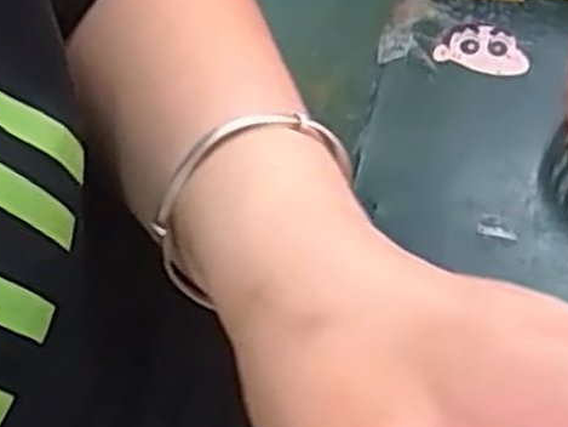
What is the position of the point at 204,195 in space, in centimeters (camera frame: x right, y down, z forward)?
(-2.1, -0.5, 23.9)

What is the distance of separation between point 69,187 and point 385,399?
0.125 m

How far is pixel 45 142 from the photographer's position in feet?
0.827

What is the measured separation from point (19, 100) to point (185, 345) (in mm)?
99

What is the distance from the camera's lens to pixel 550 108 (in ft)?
1.119

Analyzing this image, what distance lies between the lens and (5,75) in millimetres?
242

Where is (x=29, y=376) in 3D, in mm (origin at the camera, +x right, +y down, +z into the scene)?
(-67, 43, 244)

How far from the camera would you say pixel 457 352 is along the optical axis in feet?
0.590

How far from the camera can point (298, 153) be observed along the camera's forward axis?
253mm

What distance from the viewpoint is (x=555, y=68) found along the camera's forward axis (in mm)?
352

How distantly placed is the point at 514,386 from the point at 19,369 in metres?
0.133

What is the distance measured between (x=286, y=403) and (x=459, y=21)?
23.6 centimetres

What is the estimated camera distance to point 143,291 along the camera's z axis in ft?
0.950

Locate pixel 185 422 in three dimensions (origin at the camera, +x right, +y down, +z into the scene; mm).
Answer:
(-32, 70, 303)

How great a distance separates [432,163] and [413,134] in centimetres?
1.5

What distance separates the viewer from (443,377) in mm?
177

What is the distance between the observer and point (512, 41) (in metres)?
0.361
